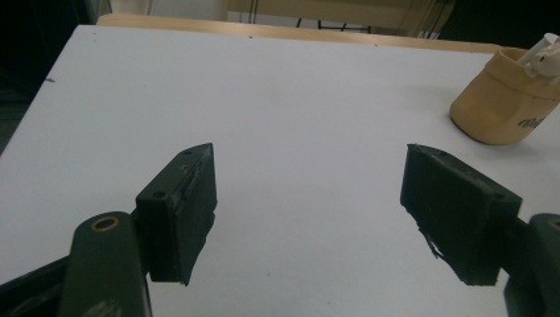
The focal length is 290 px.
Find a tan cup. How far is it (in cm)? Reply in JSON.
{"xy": [506, 102], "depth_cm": 26.8}
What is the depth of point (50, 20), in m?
1.053
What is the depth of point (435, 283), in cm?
17.4
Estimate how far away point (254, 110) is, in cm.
27.1
